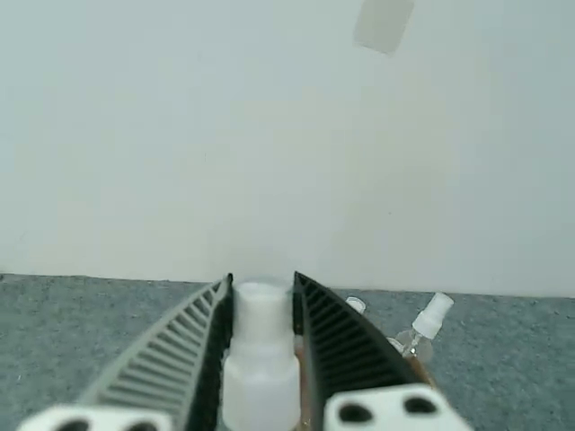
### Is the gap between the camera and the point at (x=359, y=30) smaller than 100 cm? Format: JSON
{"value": true}

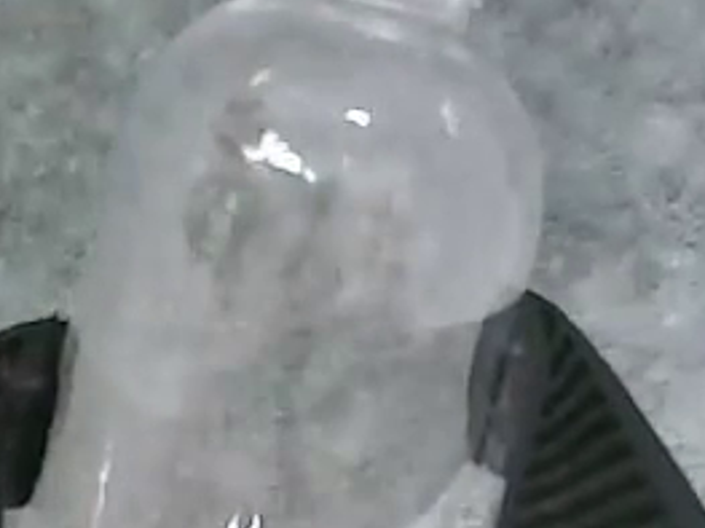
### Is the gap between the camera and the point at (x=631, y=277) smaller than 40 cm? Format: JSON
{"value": true}

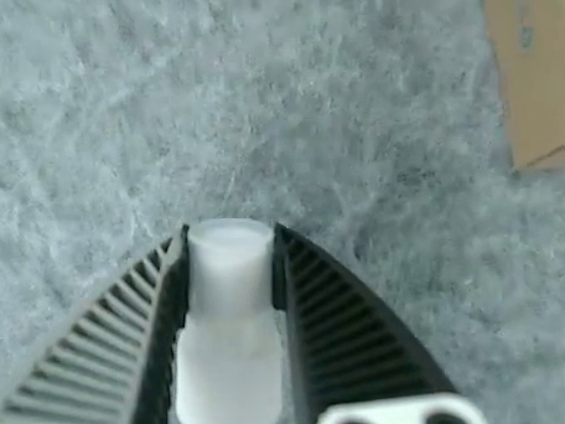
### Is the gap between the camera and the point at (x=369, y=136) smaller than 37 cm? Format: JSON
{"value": true}

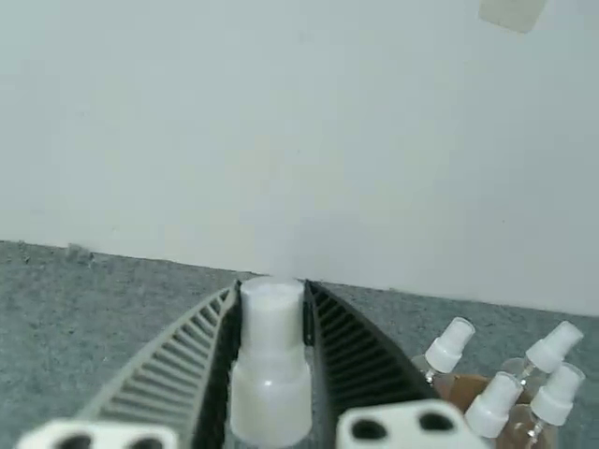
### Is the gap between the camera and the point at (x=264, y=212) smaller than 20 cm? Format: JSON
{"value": false}

